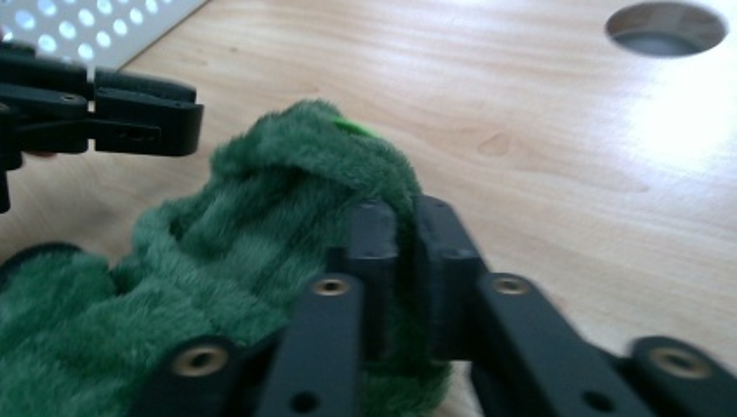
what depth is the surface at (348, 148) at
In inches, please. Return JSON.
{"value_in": 4.8}
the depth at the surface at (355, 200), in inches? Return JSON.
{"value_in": 4.8}
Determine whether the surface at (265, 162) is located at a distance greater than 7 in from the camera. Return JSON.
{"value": false}
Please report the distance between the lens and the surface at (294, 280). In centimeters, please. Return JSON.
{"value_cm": 12.2}
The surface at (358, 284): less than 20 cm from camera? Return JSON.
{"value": true}
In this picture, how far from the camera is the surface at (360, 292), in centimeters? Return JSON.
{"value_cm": 7.0}
